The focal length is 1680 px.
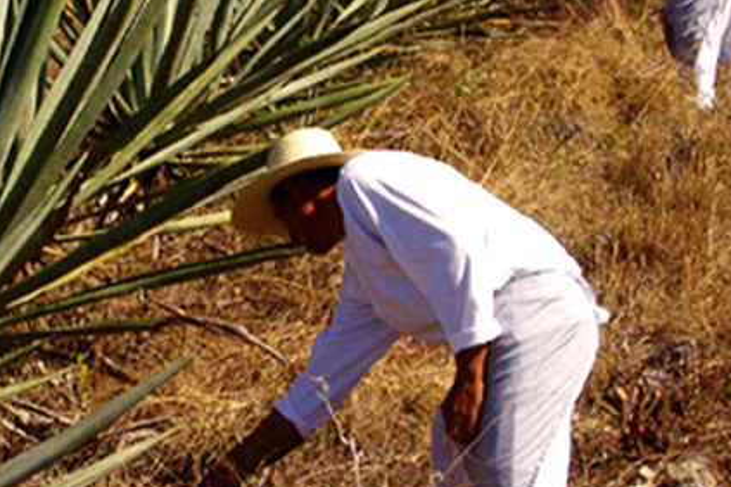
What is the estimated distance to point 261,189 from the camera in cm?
400

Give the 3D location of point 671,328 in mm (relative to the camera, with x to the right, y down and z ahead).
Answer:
(1041, 293, 5803)

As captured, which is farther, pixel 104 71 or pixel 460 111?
pixel 460 111

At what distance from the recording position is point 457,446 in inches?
150

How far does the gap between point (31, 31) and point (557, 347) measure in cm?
151

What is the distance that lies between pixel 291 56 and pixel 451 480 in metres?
2.00

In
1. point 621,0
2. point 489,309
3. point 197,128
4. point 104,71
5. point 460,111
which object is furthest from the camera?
point 621,0

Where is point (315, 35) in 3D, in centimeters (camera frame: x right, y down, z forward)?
(-21, -85, 686)

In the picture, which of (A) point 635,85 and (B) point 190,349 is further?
(A) point 635,85

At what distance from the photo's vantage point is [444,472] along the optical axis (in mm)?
3856

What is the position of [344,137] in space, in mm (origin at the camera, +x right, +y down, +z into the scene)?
(-88, -444, 7036)

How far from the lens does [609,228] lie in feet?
21.4

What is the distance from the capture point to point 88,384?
5.10m

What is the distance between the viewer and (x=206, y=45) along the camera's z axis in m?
5.71

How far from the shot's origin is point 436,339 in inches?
151

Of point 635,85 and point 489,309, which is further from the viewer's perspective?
point 635,85

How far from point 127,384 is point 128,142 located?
0.84 m

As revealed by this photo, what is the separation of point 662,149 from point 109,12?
3.35 meters

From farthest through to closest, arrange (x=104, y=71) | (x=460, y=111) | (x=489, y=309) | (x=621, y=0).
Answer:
1. (x=621, y=0)
2. (x=460, y=111)
3. (x=104, y=71)
4. (x=489, y=309)

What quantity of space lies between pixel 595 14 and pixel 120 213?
4375 millimetres

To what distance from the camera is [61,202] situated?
13.2ft

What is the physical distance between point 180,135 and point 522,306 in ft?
5.98

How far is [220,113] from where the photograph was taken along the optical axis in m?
5.27
